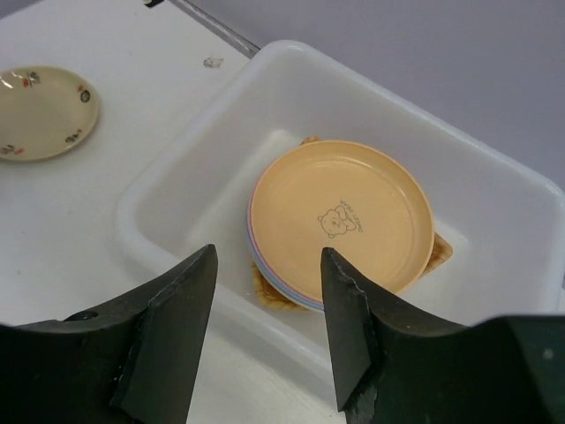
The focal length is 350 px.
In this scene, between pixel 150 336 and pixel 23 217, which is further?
pixel 23 217

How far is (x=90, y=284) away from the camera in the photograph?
0.375 m

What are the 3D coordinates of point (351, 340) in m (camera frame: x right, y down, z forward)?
(0.017, 0.031, 0.087)

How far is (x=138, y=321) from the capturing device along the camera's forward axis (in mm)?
71

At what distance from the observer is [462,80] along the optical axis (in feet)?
1.300

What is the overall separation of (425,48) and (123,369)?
448mm

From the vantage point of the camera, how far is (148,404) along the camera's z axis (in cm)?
7.7

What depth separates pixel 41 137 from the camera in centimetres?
43.6

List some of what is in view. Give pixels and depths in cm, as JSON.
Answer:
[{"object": "bin", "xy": [190, 176], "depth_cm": 36.1}, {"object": "peach plate", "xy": [340, 217], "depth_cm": 38.7}]

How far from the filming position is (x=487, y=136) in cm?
42.3

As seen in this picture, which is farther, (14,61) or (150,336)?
(14,61)

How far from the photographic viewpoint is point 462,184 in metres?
0.425

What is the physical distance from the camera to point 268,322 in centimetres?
27.1

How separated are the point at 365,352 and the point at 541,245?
39.3 centimetres

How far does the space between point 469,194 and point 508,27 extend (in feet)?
0.602

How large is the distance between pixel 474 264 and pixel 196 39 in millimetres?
534

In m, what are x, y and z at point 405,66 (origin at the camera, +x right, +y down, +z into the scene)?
(0.154, -0.188, 0.429)

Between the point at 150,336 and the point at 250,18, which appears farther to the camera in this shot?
the point at 250,18
